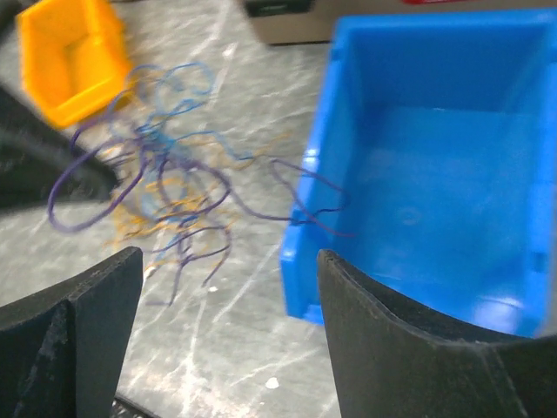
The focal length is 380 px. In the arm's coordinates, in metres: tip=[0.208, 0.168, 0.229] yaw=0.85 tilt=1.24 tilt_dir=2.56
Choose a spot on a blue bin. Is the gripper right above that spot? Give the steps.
Blue bin: pixel (437, 137)
Spot straight below the gripper: (327, 303)
Gap right in the picture ≈ 0.114 m
Gap up in the picture ≈ 0.149 m
Picture right, in the arm's axes = (cos(yaw), sin(yaw)) = (cos(0.85), sin(0.85)) = (0.660, 0.751)
Picture up, in the arm's axes = (-sin(yaw), cos(yaw)) = (-0.751, 0.660)
Move = gap right × picture right + gap up × picture up = 0.114 × (0.660, 0.751) + 0.149 × (-0.751, 0.660) = (-0.037, 0.184) m
Goal = tip + move = (0.208, 0.168) + (-0.037, 0.184) = (0.171, 0.352) m
Length of the move = √((-0.037)² + 0.184²) = 0.188 m
Lined up (within 0.02 m)? 0.188 ≥ 0.02, so no
